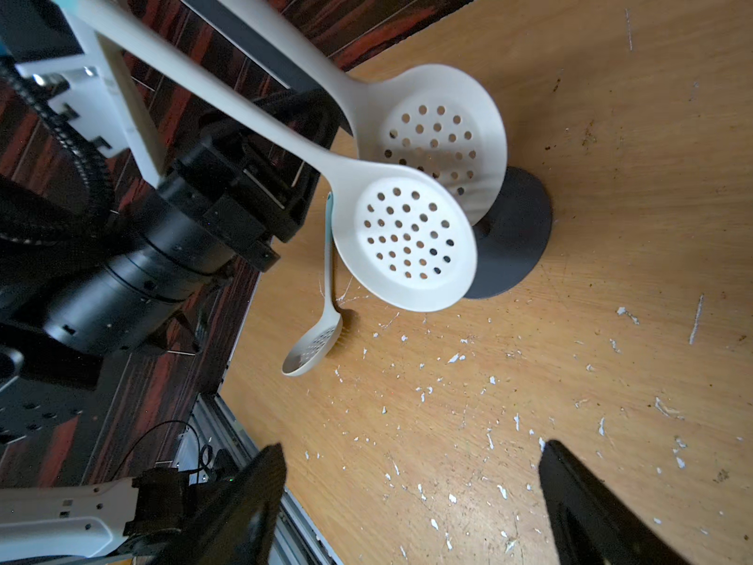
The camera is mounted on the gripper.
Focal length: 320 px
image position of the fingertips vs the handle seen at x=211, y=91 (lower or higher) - Lower.
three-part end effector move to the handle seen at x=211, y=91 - 8.8 cm to the left; 9.5 cm up; 9.8 cm forward.
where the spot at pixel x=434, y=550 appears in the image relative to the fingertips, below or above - Below.
